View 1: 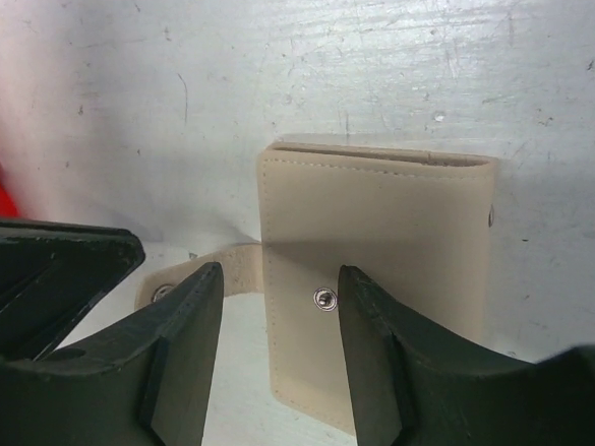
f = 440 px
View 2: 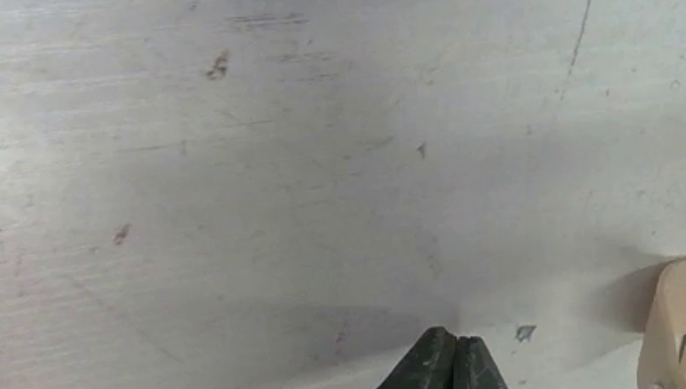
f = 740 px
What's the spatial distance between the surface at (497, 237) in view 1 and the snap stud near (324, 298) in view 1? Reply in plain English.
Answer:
Approximately 6.1 cm.
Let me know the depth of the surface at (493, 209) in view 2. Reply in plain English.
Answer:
Somewhere near 14.7 cm.
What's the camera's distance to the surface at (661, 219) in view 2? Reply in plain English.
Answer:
Close to 15.6 cm.
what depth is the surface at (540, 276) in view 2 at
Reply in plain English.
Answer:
Looks like 15.6 cm.
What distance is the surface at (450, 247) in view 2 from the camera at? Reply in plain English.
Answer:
Roughly 14.8 cm.
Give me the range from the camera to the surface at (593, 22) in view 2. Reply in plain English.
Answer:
It's about 13.4 cm away.
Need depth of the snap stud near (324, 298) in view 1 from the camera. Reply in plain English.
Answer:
It's 15.9 cm away.
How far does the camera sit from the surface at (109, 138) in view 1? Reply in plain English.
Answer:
20.0 cm or so.
